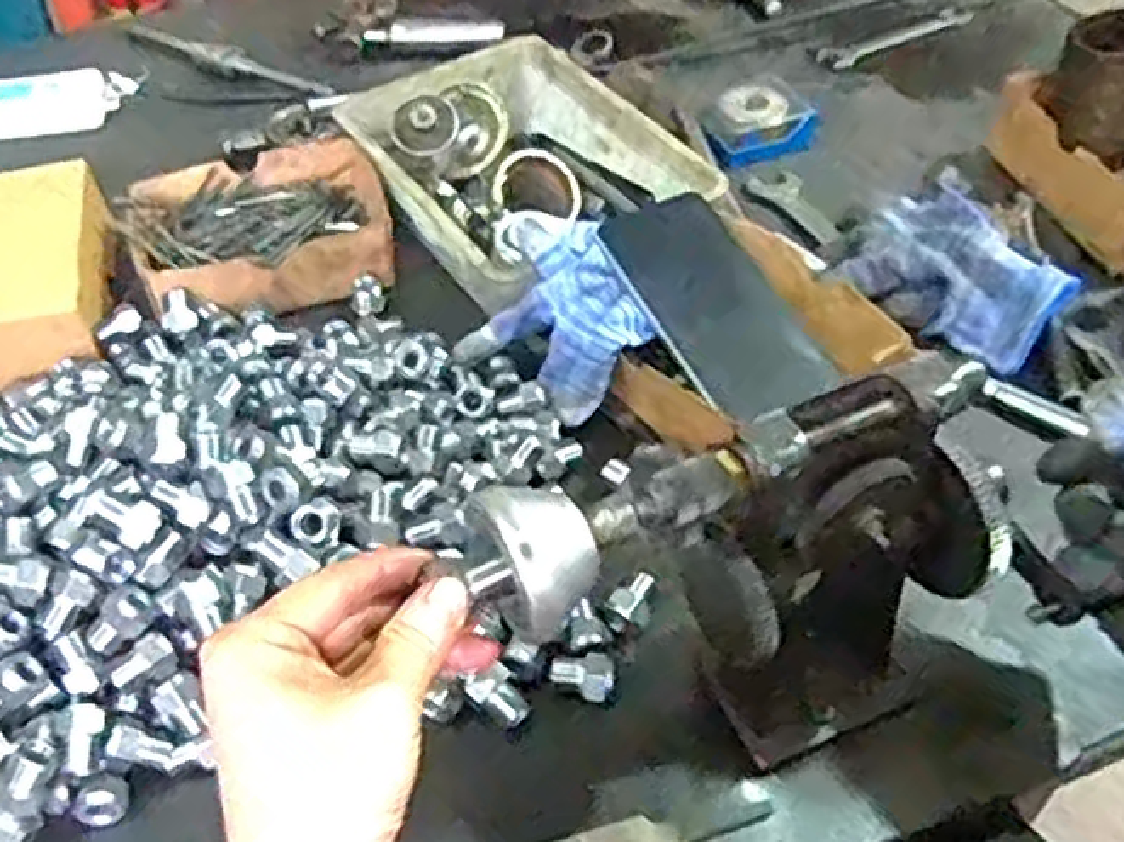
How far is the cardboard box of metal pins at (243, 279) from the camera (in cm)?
74.6
